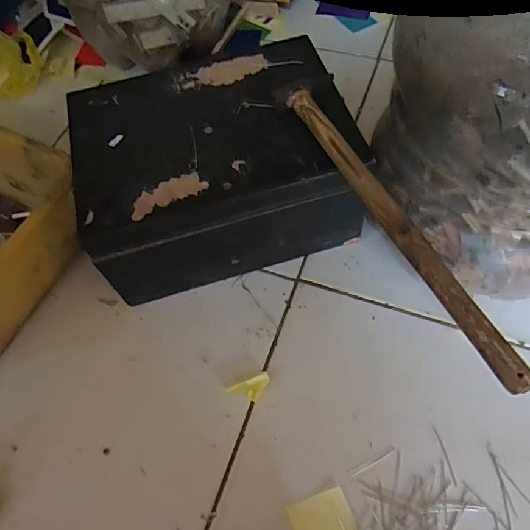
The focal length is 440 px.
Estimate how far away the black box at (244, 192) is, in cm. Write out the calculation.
Edges: (80, 244), (341, 175)
Actual size: about 30.1 cm
Size in pixels = sqrt((341 - 80)^2 + (244 - 175)^2) = 270 px
Distance = focal length * actual size / size in pixels = 440 * 30.1 / 270 = 49.1 cm
